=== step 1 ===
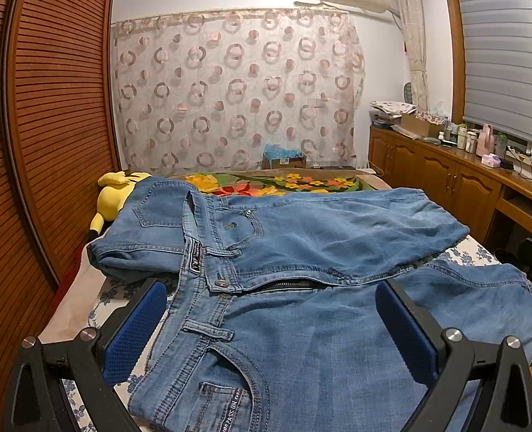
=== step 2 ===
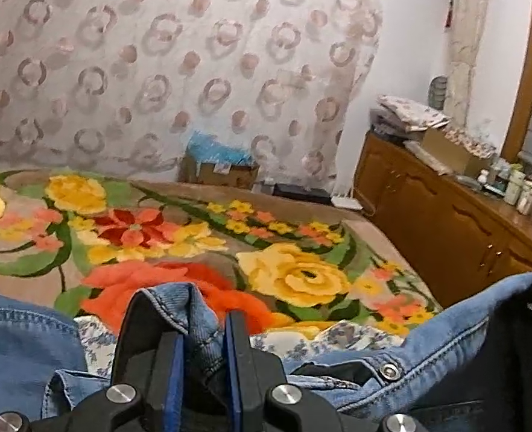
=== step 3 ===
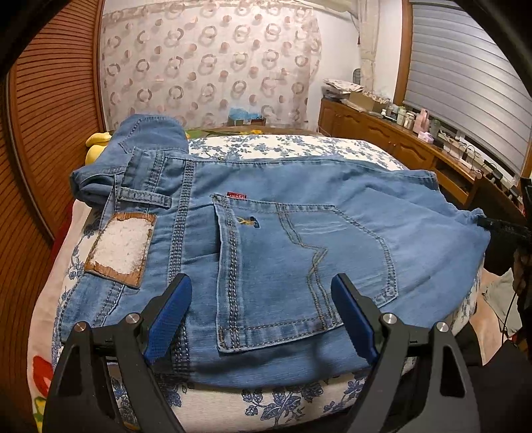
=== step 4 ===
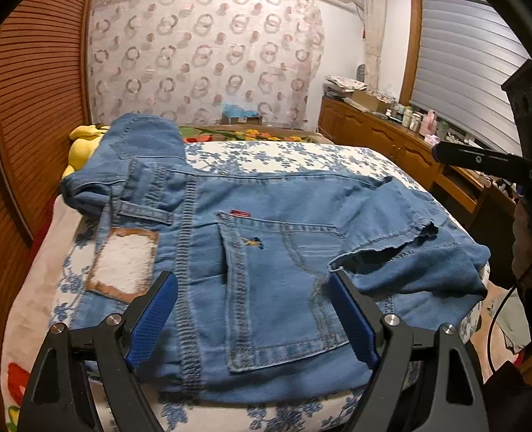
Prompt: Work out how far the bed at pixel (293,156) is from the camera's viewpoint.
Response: The bed at pixel (293,156) is at a depth of 16.6 inches.

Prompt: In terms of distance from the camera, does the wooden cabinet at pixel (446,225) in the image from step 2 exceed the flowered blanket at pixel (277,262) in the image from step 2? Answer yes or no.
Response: Yes.

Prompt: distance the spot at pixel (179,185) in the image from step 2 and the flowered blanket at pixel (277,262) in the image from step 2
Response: The direct distance between the spot at pixel (179,185) in the image from step 2 and the flowered blanket at pixel (277,262) in the image from step 2 works out to 18.6 inches.

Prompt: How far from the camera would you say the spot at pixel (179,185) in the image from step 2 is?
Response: From the lens, the spot at pixel (179,185) in the image from step 2 is about 49.2 inches away.

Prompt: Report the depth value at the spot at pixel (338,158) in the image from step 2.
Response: The spot at pixel (338,158) in the image from step 2 sits 85.1 inches from the camera.

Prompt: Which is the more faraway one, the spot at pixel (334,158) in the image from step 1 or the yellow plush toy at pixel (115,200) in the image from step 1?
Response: As for the spot at pixel (334,158) in the image from step 1 and the yellow plush toy at pixel (115,200) in the image from step 1, the farther away is the spot at pixel (334,158) in the image from step 1.

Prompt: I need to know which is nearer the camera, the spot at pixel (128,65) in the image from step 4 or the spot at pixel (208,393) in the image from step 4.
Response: Between the spot at pixel (208,393) in the image from step 4 and the spot at pixel (128,65) in the image from step 4, the nearer to the camera turns out to be the spot at pixel (208,393) in the image from step 4.

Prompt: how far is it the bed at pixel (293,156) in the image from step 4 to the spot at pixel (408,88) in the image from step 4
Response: The distance from the bed at pixel (293,156) in the image from step 4 to the spot at pixel (408,88) in the image from step 4 is 75.3 inches.

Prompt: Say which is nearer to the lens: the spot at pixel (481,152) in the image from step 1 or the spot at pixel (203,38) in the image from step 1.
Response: Of the spot at pixel (481,152) in the image from step 1 and the spot at pixel (203,38) in the image from step 1, the shallower in depth is the spot at pixel (481,152) in the image from step 1.

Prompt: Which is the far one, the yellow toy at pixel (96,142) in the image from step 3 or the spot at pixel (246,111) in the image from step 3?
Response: Comparing how far the yellow toy at pixel (96,142) in the image from step 3 and the spot at pixel (246,111) in the image from step 3 are from the camera, the farther is the spot at pixel (246,111) in the image from step 3.

